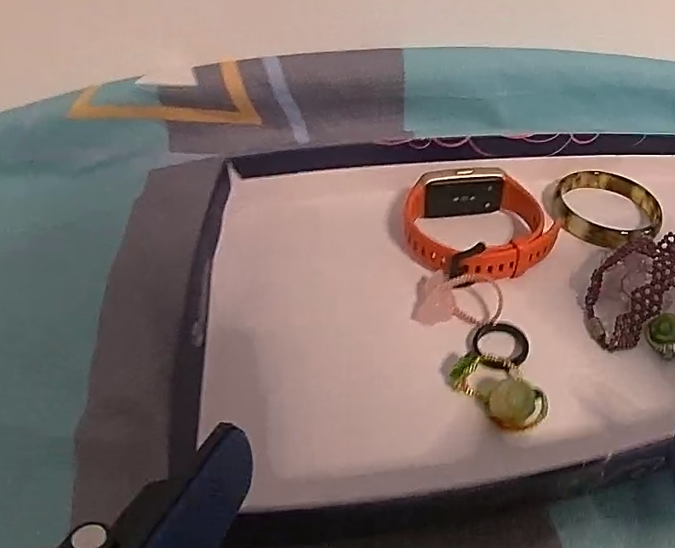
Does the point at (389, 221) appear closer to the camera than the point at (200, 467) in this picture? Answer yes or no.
No.

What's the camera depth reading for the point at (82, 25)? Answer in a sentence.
The point at (82, 25) lies at roughly 31.2 cm from the camera.

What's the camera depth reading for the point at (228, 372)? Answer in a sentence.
In camera coordinates, the point at (228, 372) has a depth of 19.8 cm.

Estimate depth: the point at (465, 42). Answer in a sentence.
From the viewpoint of this photo, the point at (465, 42) is 33.3 cm away.

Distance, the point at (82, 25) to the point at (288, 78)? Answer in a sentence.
From the point at (82, 25) to the point at (288, 78) it is 16.2 cm.

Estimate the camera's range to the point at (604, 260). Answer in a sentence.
The point at (604, 260) sits 20.3 cm from the camera.

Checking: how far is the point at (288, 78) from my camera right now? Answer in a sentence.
Along the camera's viewing axis, the point at (288, 78) is 33.0 cm out.

